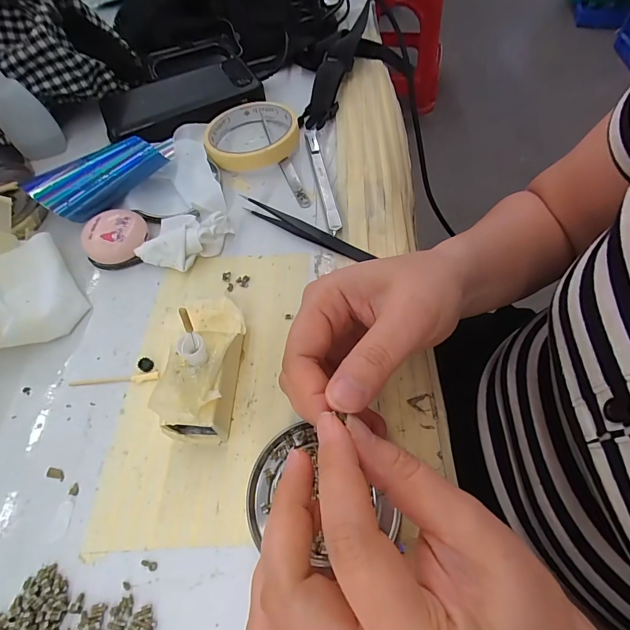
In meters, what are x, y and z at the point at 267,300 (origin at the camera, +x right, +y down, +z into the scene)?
(-0.034, -0.010, 0.272)

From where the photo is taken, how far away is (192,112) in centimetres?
36.3

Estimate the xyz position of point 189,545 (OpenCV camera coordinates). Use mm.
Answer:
(-66, 121, 198)

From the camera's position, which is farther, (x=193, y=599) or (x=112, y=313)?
(x=112, y=313)

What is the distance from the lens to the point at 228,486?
211mm

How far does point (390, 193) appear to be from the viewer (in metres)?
0.32

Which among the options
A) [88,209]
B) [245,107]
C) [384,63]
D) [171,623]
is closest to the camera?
[171,623]

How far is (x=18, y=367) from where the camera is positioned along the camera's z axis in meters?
0.26

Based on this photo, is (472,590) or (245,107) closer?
(472,590)

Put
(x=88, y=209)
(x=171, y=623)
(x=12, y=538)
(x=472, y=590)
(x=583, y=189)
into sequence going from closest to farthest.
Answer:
(x=472, y=590), (x=171, y=623), (x=12, y=538), (x=583, y=189), (x=88, y=209)

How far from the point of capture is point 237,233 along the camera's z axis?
308 millimetres

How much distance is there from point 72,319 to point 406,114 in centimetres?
42.4

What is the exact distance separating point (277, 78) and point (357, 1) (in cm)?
18.3

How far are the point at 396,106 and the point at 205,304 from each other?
0.30 metres

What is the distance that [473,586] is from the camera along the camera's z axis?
0.12m

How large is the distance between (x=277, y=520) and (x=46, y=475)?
17.0 cm

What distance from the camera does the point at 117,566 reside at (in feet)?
0.64

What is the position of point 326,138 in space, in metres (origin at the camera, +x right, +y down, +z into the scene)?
(0.011, -0.172, 0.366)

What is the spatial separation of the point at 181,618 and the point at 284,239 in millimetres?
243

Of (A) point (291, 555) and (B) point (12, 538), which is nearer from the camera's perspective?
(A) point (291, 555)

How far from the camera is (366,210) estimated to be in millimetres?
307

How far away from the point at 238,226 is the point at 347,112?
0.17 meters

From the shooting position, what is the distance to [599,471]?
20.2cm
